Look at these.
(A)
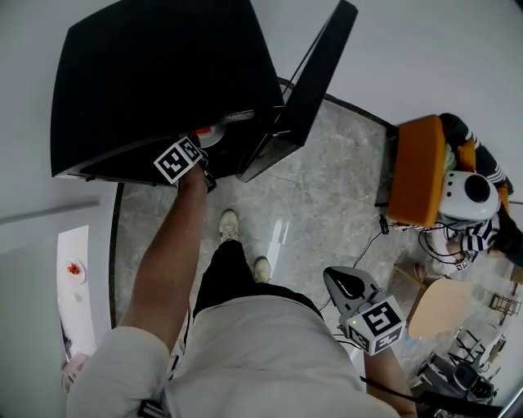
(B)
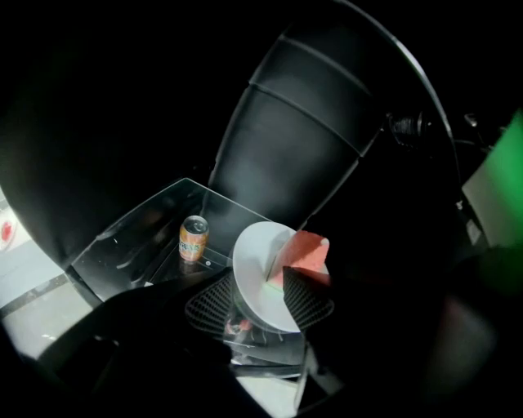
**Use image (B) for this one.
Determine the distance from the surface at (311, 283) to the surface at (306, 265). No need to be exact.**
7 centimetres

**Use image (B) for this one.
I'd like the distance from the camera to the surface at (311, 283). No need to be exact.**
6 centimetres

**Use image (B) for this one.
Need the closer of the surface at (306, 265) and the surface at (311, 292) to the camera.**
The surface at (311, 292)

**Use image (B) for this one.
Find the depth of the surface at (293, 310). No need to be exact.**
8 centimetres

